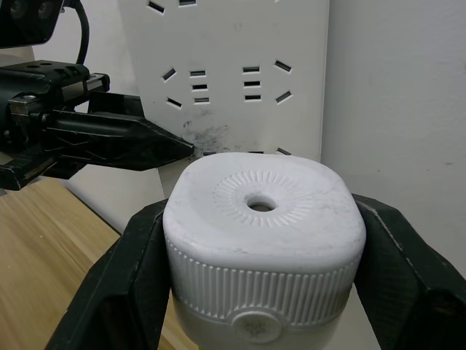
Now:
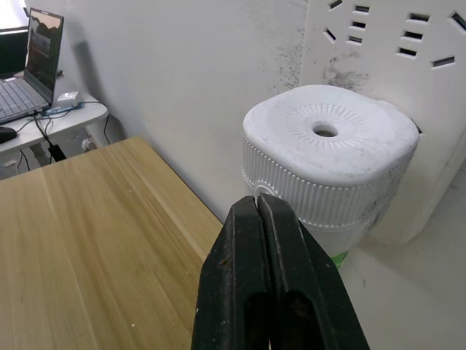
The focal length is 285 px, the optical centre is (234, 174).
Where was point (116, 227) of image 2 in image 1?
[25, 278]
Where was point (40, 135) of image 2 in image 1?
out of view
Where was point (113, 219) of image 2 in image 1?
[21, 269]
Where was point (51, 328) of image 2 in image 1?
out of view
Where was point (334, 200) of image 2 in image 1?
moved
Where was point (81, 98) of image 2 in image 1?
out of view
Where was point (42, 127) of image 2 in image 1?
out of view
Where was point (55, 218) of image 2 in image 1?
out of view
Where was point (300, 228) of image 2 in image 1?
on the gripper
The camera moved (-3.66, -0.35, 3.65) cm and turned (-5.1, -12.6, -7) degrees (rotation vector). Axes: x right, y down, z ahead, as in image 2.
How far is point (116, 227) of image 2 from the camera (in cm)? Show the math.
Same point in image 1: (25, 278)
Lens distortion: too large to triangulate
Depth: about 41.2 cm
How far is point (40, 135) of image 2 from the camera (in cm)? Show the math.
Same point in image 1: out of view, so can't triangulate
Depth: about 68.8 cm
